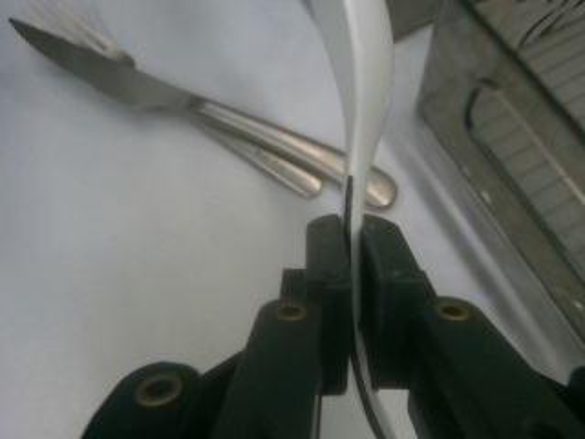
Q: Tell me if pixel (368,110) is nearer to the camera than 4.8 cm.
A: nope
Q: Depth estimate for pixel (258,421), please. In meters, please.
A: That's 0.048 m.
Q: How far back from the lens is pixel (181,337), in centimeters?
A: 18.1 cm, roughly.
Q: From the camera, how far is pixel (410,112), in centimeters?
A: Around 19.9 cm.
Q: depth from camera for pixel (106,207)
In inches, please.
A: Close to 8.2 in.
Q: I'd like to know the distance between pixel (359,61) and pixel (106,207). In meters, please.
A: approx 0.163 m
